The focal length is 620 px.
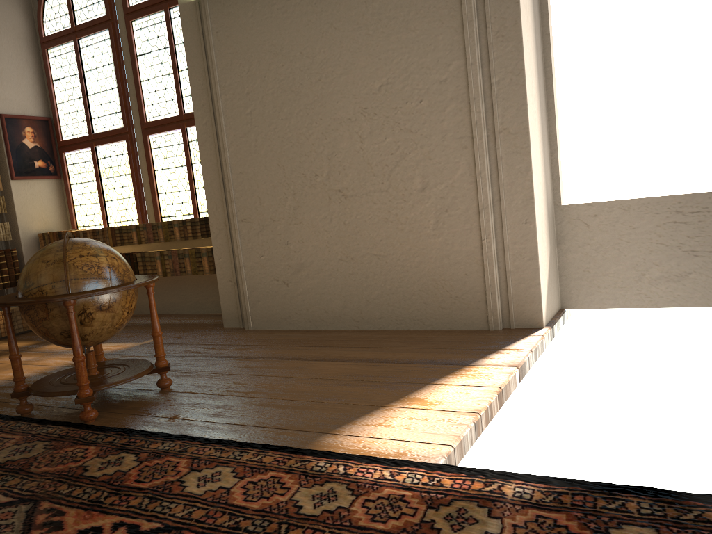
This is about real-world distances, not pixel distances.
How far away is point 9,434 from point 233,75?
4.51m

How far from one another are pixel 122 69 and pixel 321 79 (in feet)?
13.7

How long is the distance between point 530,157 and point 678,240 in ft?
5.88

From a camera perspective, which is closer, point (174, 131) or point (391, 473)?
point (391, 473)

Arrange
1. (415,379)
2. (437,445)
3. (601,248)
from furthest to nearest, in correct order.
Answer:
1. (601,248)
2. (415,379)
3. (437,445)

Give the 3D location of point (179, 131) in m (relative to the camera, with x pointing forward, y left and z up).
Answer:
(8.91, 2.56, 2.14)

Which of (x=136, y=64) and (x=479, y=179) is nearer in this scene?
(x=479, y=179)

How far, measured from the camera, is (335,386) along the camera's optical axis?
193 inches

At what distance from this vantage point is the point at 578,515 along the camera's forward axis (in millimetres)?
2592

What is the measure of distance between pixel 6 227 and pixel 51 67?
269cm

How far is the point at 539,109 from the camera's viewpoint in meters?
6.24

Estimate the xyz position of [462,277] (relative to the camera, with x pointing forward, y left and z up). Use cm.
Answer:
(624, -108, 2)

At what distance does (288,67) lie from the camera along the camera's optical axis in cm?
677

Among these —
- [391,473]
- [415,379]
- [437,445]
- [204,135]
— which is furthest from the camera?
[204,135]

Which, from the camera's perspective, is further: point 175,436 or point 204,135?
point 204,135

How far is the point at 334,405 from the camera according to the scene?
14.6 feet

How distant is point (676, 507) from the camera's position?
8.45 feet

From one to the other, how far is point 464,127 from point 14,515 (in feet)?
15.7

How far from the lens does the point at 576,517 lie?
2.58 meters

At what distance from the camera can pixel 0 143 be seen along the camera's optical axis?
9452 millimetres

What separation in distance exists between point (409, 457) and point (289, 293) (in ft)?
13.4

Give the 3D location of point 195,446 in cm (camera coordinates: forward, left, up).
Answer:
(388, 101, -105)

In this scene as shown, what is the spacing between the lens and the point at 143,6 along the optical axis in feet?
28.8
